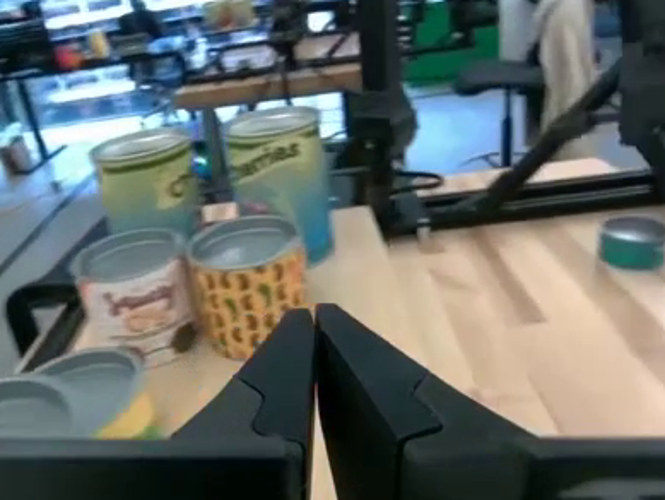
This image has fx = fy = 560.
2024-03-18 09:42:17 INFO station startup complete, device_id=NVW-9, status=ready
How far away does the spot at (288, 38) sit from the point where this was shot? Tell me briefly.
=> Close to 1.958 meters.
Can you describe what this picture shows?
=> A black gripper reaches over a light wooden table with several colorful food cans on the left, a small green tin on the right, and a blurry workspace with chairs behind.
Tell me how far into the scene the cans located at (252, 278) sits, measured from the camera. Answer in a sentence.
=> It's 0.273 meters away.
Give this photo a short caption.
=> Cans on a wooden workbench
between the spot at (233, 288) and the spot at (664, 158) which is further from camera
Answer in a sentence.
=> I'd go with the spot at (664, 158).
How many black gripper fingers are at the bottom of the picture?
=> Two
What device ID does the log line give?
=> The device ID in the log line is NVW-9.
